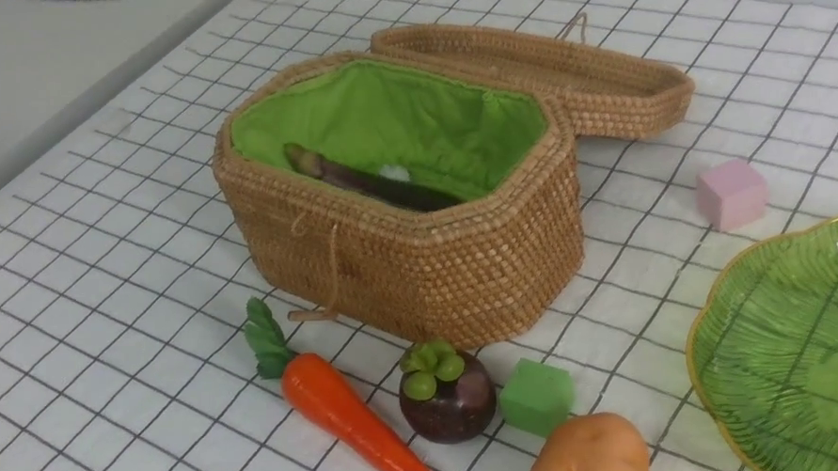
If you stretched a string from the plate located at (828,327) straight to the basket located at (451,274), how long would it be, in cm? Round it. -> about 25 centimetres
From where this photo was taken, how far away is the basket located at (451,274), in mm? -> about 556 millimetres
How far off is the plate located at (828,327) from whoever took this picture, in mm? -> about 562 millimetres
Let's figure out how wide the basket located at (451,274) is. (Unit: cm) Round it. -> about 28 centimetres
